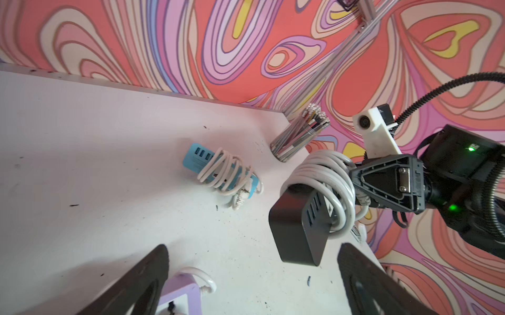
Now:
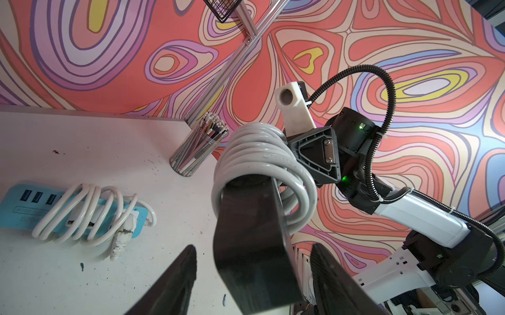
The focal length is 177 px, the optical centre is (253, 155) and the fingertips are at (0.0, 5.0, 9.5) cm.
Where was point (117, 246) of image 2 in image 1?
[239, 200]
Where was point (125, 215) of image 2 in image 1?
[245, 178]
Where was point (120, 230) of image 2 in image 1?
[242, 189]
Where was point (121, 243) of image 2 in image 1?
[241, 198]
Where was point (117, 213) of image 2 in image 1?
[241, 176]
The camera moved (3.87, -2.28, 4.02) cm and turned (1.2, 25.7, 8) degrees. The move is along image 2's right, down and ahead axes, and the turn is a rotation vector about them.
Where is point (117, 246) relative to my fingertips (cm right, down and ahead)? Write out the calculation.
Same point in image 1: (239, 200)
Lens distortion: small
With the camera's turn undone = (239, 200) rotated by (-1.2, -25.7, -8) degrees = (158, 219)
Shift in x = 158 - 117 = 41 px
Pixels from centre = 158 - 253 = -95 px
Depth = (focal length * move right - pixels from centre * move ahead) / shift = (177 * 3.87 - (-95) * 4.02) / 41 = (684.99 - (-381.9)) / 41 = 1066.89 / 41 = 26.0 cm
Right of the camera: about -20.0 cm
Down from the camera: about 12.6 cm
From the fingertips = (right, down, depth) - fingertips = (-20.0, 12.6, 26.0) - (0.0, 5.0, 9.5) = (-20.0, 7.6, 16.5) cm
Is that point where the fingertips would close? no
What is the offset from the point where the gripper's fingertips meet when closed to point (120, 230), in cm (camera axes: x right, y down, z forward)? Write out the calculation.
Same point in image 1: (242, 189)
Lens distortion: small
With the camera's turn undone = (242, 189) rotated by (-1.2, -25.7, -8) degrees = (160, 205)
Shift in x = 160 - 120 = 40 px
Pixels from centre = 160 - 253 = -93 px
Depth = (focal length * move right - pixels from centre * move ahead) / shift = (177 * 3.87 - (-93) * 4.02) / 40 = (684.99 - (-373.86)) / 40 = 1058.85 / 40 = 26.5 cm
Right of the camera: about -20.1 cm
Down from the camera: about 10.6 cm
From the fingertips = (right, down, depth) - fingertips = (-20.1, 10.6, 26.5) - (0.0, 5.0, 9.5) = (-20.1, 5.6, 17.0) cm
Is that point where the fingertips would close? no
